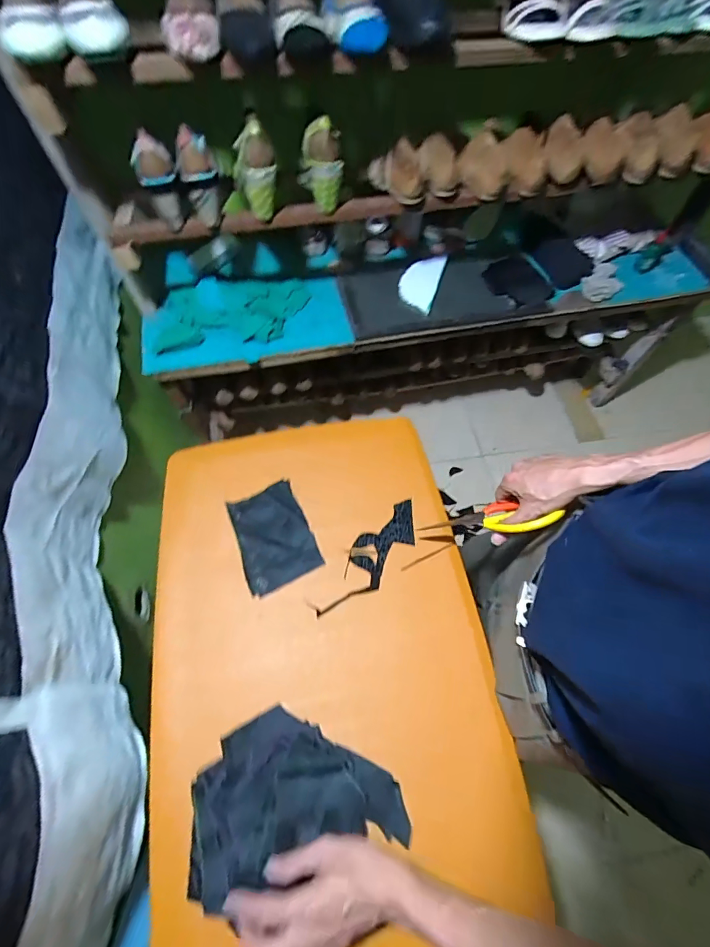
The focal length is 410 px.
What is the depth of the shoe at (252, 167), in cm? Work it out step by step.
Opposite edges: (254, 112), (256, 219)
Physical size across the view ≈ 20.6 cm
Size in the image = √((256 - 254)² + (219 - 112)²) = 107 px
Distance = focal length × physical size / size in the image = 410 × 20.6 / 107 = 78.9 cm
